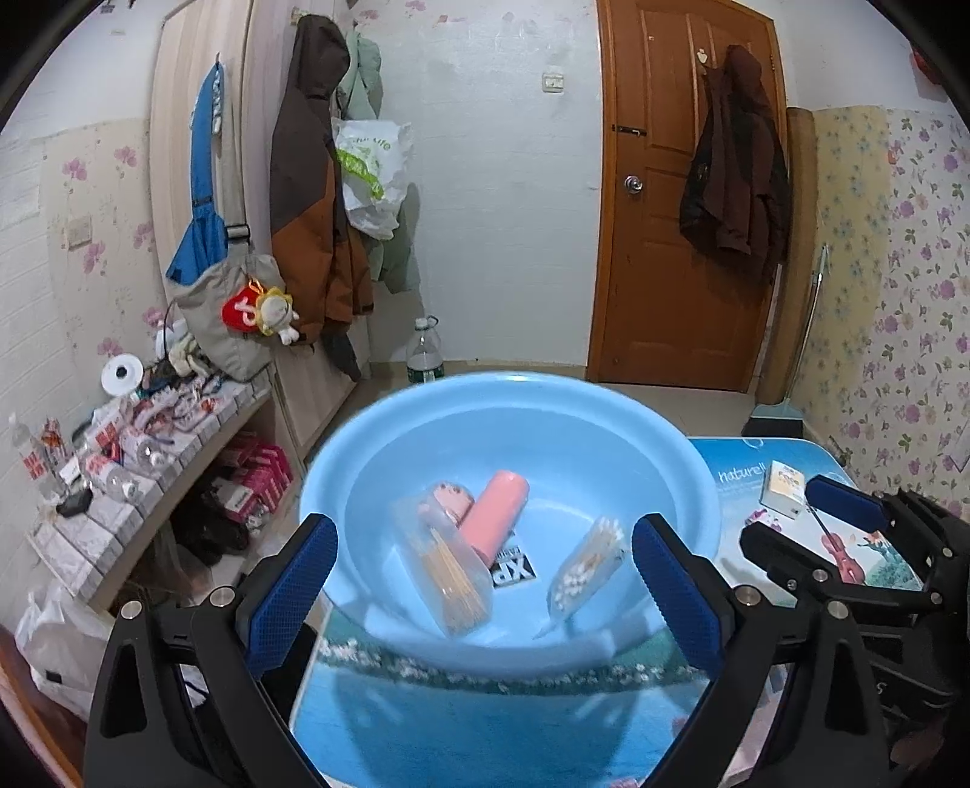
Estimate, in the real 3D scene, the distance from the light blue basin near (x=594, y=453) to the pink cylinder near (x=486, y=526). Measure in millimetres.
About 110 millimeters
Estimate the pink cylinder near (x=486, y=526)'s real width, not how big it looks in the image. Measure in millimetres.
About 35 millimeters
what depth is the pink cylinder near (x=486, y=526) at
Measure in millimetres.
About 262 millimeters
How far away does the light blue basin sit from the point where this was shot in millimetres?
About 301 millimeters
